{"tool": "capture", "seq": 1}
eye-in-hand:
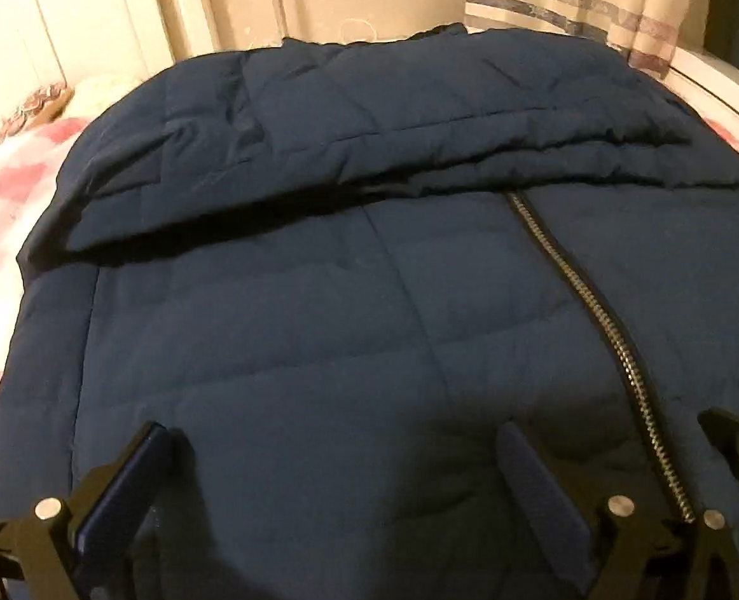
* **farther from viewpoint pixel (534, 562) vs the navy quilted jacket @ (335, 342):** navy quilted jacket @ (335, 342)
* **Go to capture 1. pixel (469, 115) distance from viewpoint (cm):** 17.7
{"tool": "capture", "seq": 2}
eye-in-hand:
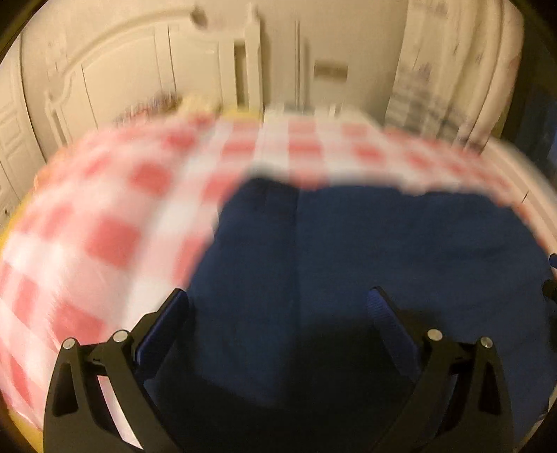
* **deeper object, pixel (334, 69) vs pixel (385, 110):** pixel (385, 110)
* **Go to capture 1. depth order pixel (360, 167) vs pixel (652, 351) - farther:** pixel (360, 167)
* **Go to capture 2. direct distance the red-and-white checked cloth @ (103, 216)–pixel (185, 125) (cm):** 25.3
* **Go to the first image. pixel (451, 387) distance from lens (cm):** 11.5
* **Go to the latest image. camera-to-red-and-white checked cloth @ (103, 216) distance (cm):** 19.5
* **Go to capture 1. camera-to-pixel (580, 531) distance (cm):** 6.2
